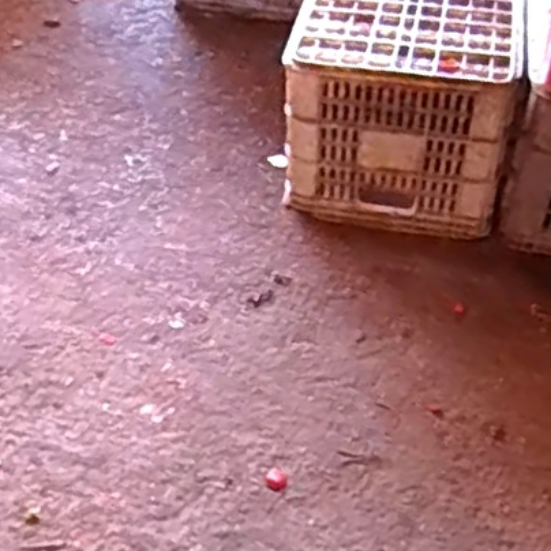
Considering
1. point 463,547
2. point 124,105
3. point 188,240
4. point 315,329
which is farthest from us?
point 124,105

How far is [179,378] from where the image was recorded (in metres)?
1.132

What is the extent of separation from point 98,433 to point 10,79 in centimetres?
86.4

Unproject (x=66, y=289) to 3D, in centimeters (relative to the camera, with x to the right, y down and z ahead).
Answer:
(-31.7, 2.2, 124.7)

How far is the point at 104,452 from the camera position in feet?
3.466

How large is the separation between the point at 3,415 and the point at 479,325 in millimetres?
675

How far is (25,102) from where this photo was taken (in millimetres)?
1580

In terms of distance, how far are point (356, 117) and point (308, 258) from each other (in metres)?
0.232

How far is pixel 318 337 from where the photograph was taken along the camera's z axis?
1.184 metres

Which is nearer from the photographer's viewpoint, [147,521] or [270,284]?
[147,521]

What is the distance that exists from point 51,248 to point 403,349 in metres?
0.576

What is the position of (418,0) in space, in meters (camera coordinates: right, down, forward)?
(0.225, -0.433, 1.290)

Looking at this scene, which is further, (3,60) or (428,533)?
(3,60)

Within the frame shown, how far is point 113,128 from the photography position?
153.1 centimetres

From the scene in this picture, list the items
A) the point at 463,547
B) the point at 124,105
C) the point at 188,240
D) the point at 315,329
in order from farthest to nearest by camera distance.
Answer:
the point at 124,105 > the point at 188,240 > the point at 315,329 > the point at 463,547

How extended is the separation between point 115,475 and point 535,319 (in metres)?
0.631

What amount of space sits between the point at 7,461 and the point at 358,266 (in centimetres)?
58.3

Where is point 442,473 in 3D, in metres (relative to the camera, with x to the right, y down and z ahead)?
(0.210, 0.249, 1.029)

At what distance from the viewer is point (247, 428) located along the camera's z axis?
107.6 centimetres

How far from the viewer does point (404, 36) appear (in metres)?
1.221

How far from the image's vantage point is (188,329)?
1.194 meters

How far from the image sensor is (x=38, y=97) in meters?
1.592
